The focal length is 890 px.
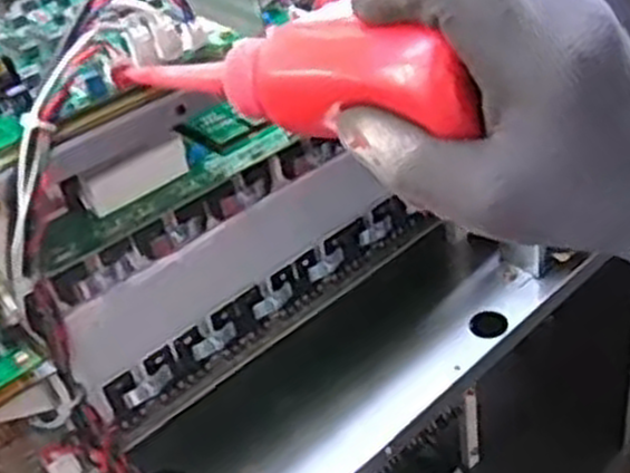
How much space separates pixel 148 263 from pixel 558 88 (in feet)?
0.79

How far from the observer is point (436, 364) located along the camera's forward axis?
0.55m

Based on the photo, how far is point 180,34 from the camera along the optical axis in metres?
0.41

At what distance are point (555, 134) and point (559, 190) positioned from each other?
0.066ft

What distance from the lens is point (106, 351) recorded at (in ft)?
1.52

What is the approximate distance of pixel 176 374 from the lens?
0.49 m

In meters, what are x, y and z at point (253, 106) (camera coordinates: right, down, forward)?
(-0.020, -0.048, 0.339)

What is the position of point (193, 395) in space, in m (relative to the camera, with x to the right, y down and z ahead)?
(-0.061, 0.086, 0.508)

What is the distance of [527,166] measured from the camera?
0.917ft

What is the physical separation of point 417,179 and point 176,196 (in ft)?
0.60

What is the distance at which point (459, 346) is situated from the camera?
1.779 ft

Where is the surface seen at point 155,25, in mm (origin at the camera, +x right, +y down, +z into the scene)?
(-65, -91, 404)

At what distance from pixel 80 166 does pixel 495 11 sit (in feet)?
0.77

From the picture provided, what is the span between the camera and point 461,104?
0.28 meters

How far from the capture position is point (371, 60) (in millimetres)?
299

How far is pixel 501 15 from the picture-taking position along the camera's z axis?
0.27 meters
